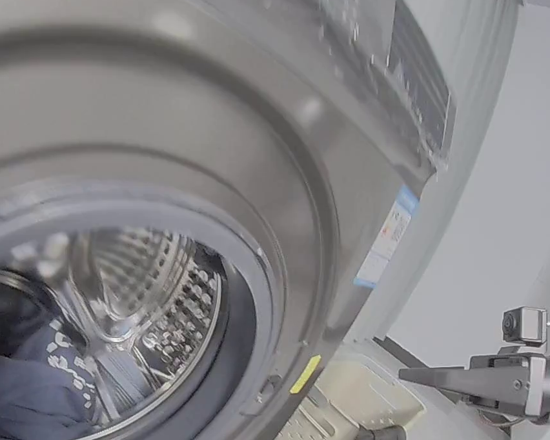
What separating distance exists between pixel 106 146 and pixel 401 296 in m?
2.416

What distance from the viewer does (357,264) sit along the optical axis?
344 mm

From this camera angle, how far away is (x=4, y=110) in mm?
109

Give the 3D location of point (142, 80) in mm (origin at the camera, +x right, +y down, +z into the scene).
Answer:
(-58, -68, 147)

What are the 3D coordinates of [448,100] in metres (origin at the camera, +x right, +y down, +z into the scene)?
(0.192, -0.132, 0.361)

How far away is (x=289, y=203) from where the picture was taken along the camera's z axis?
9.79 inches

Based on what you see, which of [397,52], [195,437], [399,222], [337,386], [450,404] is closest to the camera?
[397,52]

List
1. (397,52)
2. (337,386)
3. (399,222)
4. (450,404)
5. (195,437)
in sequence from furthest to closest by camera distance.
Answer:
(450,404) → (337,386) → (399,222) → (195,437) → (397,52)

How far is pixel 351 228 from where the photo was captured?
1.010 feet

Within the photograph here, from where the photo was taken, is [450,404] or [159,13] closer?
[159,13]

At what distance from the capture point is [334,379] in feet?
2.997

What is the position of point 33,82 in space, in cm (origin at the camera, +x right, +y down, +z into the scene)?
(-9.4, -6.3, 11.4)

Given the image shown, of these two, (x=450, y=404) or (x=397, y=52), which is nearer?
(x=397, y=52)

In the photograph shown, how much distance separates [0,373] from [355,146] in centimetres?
42.3

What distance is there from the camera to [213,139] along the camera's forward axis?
0.615 ft

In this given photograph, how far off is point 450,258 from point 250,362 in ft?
7.687

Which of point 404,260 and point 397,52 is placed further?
point 404,260

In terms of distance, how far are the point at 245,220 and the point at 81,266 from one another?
0.338 metres

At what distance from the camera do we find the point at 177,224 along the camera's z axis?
182mm

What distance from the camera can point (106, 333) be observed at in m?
0.510

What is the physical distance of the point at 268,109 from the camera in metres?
0.198

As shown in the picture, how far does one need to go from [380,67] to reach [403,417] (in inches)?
34.76

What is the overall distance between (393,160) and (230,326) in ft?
0.701
